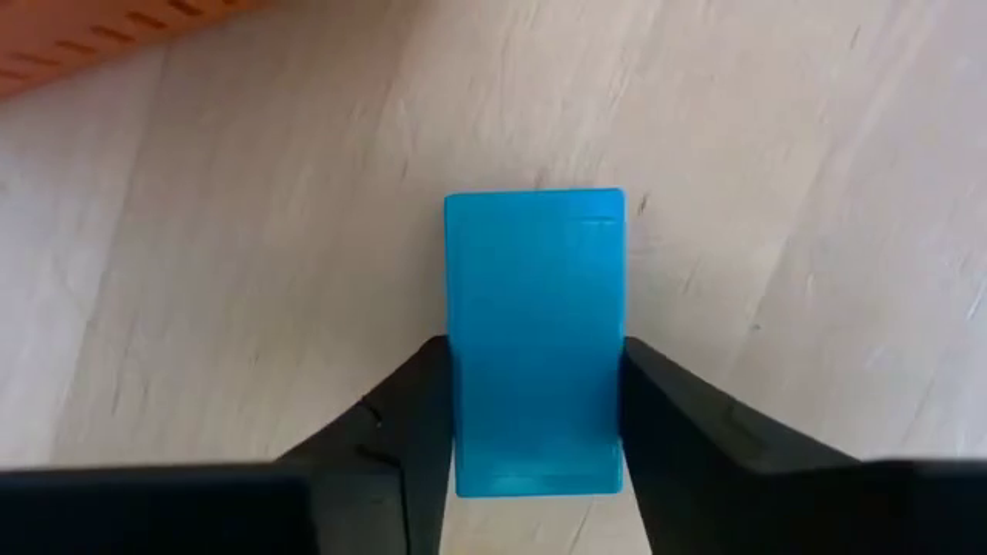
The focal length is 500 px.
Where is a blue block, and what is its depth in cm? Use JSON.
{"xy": [534, 333], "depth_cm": 9.6}
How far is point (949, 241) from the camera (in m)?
0.112
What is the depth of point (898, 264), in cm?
11.3
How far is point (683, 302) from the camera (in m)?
0.113
